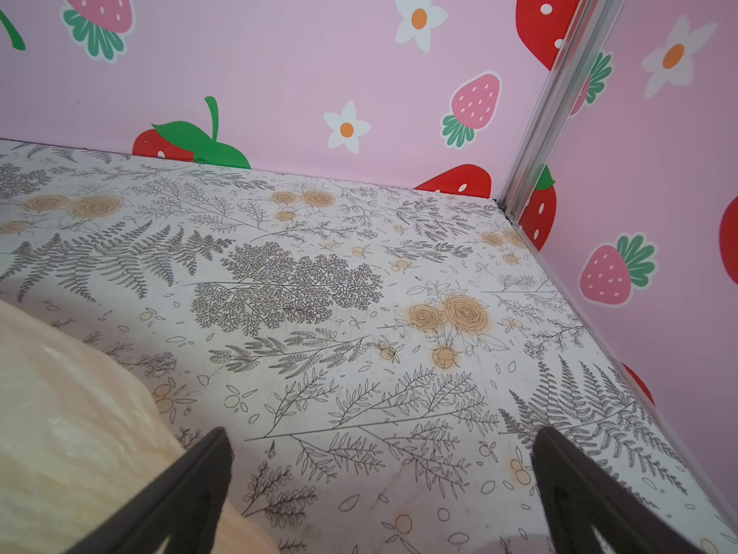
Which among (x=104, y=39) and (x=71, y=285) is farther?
(x=104, y=39)

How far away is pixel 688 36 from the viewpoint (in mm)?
262

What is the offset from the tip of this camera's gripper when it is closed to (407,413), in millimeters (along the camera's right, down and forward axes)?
(22, 35, 108)

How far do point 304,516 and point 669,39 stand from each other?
47.1 cm

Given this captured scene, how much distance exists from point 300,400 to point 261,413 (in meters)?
0.023

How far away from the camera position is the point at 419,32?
36.6cm

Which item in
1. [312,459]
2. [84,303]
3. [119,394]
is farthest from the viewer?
[84,303]

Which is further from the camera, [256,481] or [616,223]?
[616,223]

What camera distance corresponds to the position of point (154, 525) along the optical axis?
0.223 feet

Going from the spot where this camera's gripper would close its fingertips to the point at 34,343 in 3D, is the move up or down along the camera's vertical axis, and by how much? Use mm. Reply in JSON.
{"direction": "up", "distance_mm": 20}

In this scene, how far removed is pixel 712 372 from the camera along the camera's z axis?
237 millimetres

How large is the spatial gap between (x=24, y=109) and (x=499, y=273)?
59.3 cm

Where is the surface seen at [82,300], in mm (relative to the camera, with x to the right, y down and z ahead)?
(-205, 16, 233)

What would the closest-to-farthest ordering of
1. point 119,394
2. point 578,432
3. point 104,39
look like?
point 119,394
point 578,432
point 104,39

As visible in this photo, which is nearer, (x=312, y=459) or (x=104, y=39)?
(x=312, y=459)

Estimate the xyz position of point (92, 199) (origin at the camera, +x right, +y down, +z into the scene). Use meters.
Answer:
(-0.273, -0.072, 0.317)

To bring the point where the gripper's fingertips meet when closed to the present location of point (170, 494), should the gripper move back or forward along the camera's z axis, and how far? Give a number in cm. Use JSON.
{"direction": "back", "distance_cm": 2.3}

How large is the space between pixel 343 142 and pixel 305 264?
222 mm

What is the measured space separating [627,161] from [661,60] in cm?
8.9

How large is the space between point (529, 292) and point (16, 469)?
1.184ft

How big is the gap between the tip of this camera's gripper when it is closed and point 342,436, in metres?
0.103

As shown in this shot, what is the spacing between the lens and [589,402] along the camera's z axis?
8.96 inches

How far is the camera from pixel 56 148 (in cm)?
37.6

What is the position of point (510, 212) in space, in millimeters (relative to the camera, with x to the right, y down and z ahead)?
(230, -98, 491)

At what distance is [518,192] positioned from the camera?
477mm

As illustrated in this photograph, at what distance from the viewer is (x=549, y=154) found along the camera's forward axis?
0.436 m

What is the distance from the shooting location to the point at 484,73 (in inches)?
15.59
